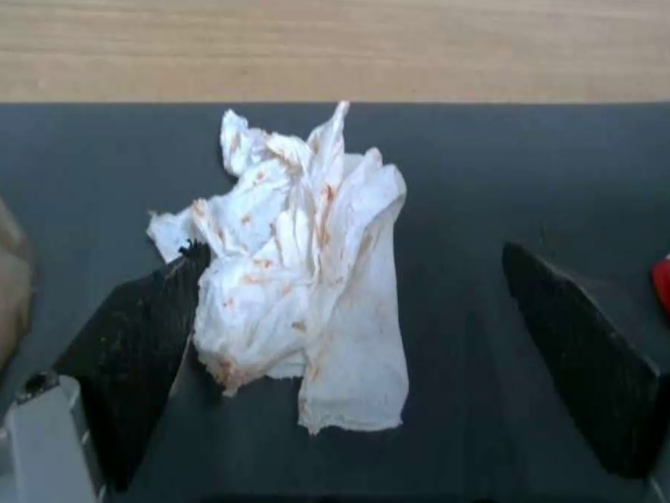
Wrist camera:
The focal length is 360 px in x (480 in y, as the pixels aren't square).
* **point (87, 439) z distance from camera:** 6.9 centimetres
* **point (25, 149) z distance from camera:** 13.3 centimetres
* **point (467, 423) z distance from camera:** 11.5 centimetres
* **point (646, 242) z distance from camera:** 16.9 centimetres
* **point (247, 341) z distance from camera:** 10.8 centimetres
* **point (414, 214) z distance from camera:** 15.2 centimetres
